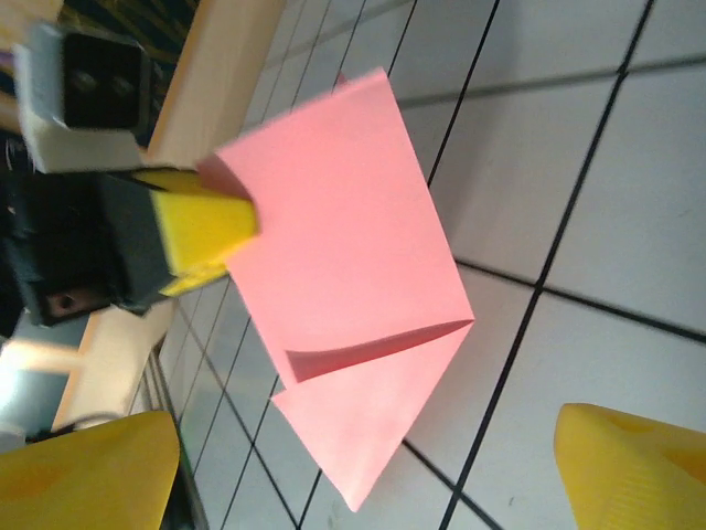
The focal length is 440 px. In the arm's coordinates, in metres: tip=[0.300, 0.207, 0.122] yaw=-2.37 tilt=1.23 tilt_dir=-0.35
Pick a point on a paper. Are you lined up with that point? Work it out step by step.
Paper: pixel (346, 278)
Spot straight below the gripper: (608, 467)
Offset right in the picture ≈ -0.045 m
Offset up in the picture ≈ 0.070 m
Picture right, in the arm's axes = (cos(yaw), sin(yaw)) = (cos(-2.37), sin(-2.37)) = (-0.717, -0.697)
Picture up, in the arm's axes = (-sin(yaw), cos(yaw)) = (0.697, -0.717)
Move = offset right × picture right + offset up × picture up = -0.045 × (-0.717, -0.697) + 0.070 × (0.697, -0.717) = (0.081, -0.019) m
New position = tip + move = (0.300, 0.207) + (0.081, -0.019) = (0.381, 0.188) m
Distance to move = √(0.081² + (-0.019)²) = 0.083 m
Lined up (within 0.02 m)? 0.083 ≥ 0.02, so no
